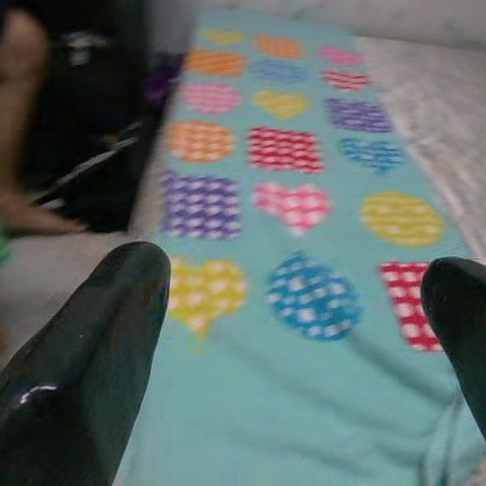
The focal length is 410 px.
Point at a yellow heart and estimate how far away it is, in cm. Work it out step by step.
Position in the image: (284, 105)
Edge pixels: (255, 103), (308, 107)
Apparent span = sqrt((308 - 255)^2 + (107 - 103)^2) = 53 px
Actual span ≈ 11.9 cm
Depth = focal length * actual span / apparent span = 410 * 11.9 / 53 = 92.1 cm
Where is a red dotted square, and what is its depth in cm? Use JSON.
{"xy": [403, 277], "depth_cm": 57.5}
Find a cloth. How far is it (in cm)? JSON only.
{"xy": [302, 372], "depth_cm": 44.7}
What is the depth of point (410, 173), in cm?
77.8
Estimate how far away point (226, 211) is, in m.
0.632
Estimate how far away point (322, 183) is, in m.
0.716
